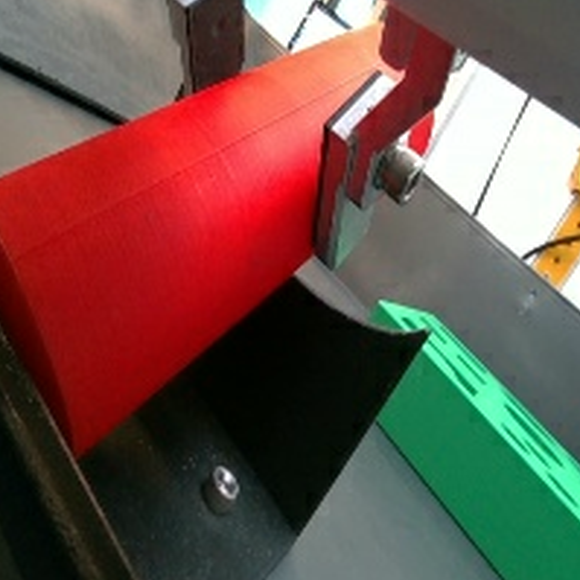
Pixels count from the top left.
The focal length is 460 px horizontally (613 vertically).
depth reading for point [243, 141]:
111 millimetres
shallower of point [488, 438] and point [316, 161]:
point [316, 161]
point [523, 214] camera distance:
961 millimetres
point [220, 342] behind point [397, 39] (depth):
69 millimetres
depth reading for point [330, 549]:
183 millimetres
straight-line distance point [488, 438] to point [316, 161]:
223 millimetres
